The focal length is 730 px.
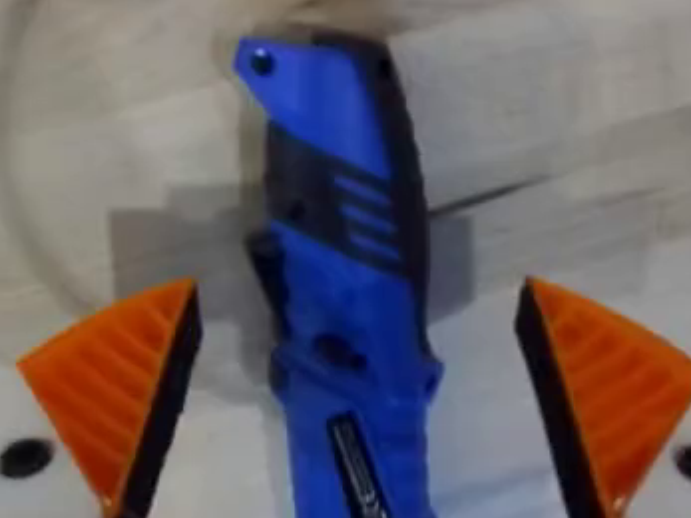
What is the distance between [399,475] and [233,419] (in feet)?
0.221

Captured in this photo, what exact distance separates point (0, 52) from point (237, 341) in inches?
4.64

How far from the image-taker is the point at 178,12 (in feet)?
0.729

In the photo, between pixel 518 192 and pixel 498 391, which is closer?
pixel 518 192

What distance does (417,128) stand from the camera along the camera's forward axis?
0.241 metres

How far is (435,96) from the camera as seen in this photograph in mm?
239

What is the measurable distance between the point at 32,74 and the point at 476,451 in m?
0.205

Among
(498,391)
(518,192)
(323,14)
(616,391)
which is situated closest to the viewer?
(616,391)

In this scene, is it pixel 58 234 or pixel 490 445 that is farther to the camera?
pixel 490 445

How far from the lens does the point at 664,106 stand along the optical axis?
9.77 inches

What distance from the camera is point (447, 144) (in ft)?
0.800

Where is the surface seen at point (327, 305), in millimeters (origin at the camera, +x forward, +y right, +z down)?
(217, -5, 14)

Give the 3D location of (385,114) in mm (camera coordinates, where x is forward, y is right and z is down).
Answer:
(206, 11, -41)

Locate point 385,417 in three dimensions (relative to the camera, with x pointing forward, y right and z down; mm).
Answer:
(226, 12, 50)

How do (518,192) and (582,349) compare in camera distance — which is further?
(518,192)

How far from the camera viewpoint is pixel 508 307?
26.5cm

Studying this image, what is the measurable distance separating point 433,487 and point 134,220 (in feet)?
0.501

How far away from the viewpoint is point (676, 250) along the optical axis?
265 millimetres

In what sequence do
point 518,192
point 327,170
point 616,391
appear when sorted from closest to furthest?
point 616,391, point 327,170, point 518,192

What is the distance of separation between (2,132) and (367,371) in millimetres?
135

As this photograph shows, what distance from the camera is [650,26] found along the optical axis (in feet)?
0.787

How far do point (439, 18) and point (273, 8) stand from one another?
5.2cm

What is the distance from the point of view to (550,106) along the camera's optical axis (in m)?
0.244
